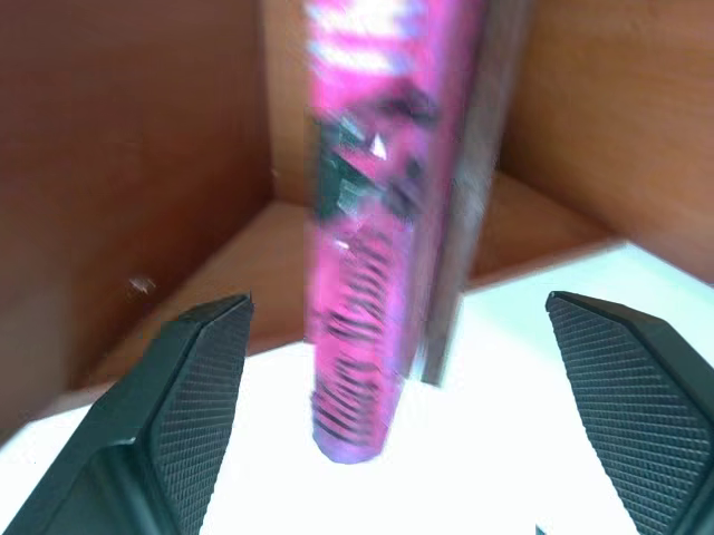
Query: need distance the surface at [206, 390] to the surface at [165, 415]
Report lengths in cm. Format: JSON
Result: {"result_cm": 1.4}
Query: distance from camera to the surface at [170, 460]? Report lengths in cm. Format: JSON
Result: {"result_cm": 6.3}
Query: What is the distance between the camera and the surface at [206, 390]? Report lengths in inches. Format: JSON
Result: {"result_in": 3.0}
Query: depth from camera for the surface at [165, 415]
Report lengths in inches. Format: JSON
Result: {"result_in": 2.4}
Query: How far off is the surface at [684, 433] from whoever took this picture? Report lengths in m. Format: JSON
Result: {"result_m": 0.062}
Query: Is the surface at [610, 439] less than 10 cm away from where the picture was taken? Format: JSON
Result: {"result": true}
